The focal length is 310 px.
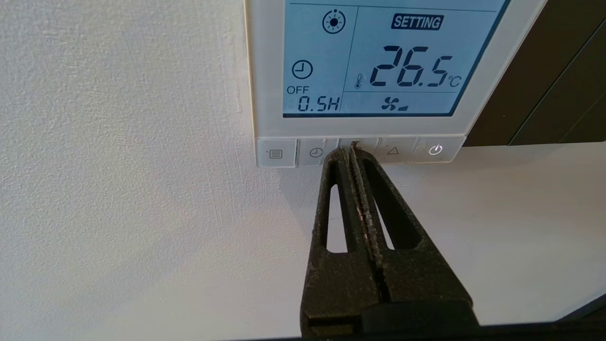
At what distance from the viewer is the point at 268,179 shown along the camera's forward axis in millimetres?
153

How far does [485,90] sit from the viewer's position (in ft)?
0.343

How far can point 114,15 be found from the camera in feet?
0.307

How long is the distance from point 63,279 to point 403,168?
0.698ft

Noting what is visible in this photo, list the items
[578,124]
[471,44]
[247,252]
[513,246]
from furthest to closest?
[513,246] > [247,252] > [578,124] > [471,44]

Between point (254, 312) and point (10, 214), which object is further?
point (254, 312)

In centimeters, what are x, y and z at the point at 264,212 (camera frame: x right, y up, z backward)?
(-2.3, -2.2, -17.1)

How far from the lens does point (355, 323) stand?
6.7cm

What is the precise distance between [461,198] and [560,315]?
34.6 cm

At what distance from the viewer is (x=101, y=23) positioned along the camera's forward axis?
9.5cm

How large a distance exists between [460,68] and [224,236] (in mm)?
147

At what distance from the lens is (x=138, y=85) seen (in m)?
0.110

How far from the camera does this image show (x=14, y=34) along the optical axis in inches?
3.65

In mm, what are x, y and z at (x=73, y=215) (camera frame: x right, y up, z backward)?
(-116, -20, -151)

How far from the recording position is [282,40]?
8.5 centimetres

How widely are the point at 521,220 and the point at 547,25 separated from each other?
157mm

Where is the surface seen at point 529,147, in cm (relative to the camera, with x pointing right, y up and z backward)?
(11.8, 1.4, -16.0)

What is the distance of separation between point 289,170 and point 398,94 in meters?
0.067

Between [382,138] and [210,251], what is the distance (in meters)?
0.131

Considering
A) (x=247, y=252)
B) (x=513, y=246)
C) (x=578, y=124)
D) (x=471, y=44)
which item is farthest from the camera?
(x=513, y=246)

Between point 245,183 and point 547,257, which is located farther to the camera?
point 547,257

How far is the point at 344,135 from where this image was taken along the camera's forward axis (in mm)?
114

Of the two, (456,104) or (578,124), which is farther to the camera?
(578,124)
